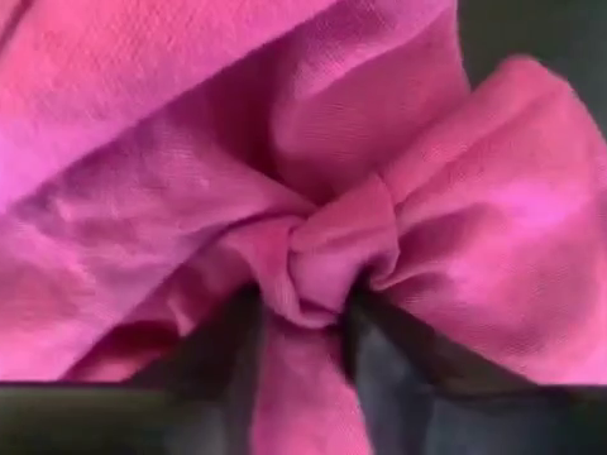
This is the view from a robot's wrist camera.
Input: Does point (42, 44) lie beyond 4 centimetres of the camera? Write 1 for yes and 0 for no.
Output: 1
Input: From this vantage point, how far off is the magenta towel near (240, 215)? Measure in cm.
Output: About 9.2 centimetres from the camera.
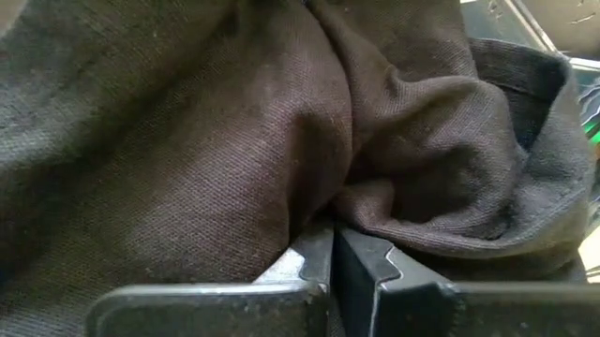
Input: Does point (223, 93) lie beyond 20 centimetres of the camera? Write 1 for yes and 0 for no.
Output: 0
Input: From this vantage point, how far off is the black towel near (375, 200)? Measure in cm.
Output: About 9.5 centimetres from the camera.
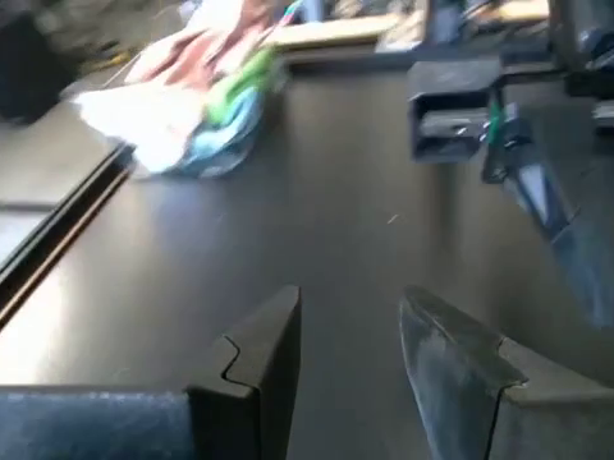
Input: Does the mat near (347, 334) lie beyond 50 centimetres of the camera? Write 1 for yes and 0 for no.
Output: 0
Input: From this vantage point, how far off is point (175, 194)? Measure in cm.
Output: About 44.3 centimetres from the camera.
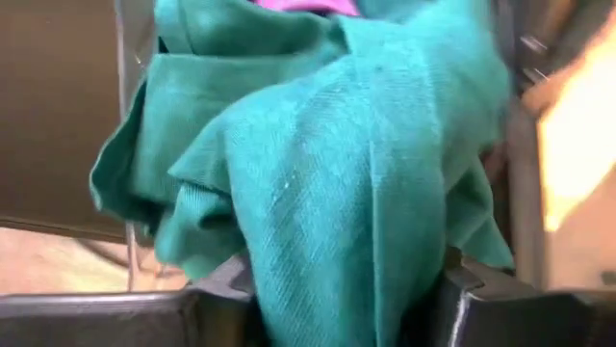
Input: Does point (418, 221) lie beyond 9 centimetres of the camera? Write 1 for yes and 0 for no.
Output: 0
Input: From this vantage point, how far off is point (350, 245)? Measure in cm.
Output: About 6.4 centimetres from the camera.
